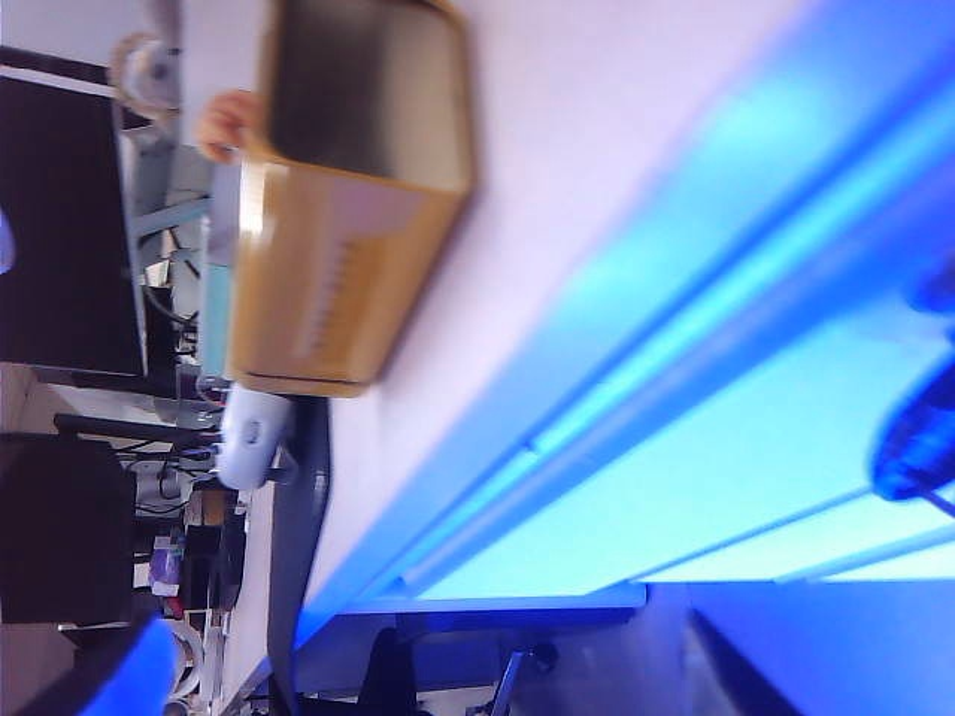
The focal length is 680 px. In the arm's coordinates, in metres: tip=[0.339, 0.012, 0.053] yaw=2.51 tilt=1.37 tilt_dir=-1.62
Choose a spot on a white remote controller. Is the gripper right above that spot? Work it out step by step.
White remote controller: pixel (257, 418)
Where the gripper would land: (633, 628)
Offset right in the image: about -0.358 m
Offset up in the image: about 0.136 m
Image right, in the arm's axes = (cos(yaw), sin(yaw)) = (cos(2.51), sin(2.51)) = (-0.807, 0.590)
Image up, in the arm's axes = (-sin(yaw), cos(yaw)) = (-0.590, -0.807)
Move = offset right * image right + offset up * image up = -0.358 * (-0.807, 0.590) + 0.136 * (-0.590, -0.807) = (0.209, -0.321) m
Target = tip + move = (0.339, 0.012) + (0.209, -0.321) = (0.548, -0.309) m
Distance to move = sqrt(0.209^2 + (-0.321)^2) = 0.383 m
Lined up (within 0.02 m)? 0.383 >= 0.02, so no
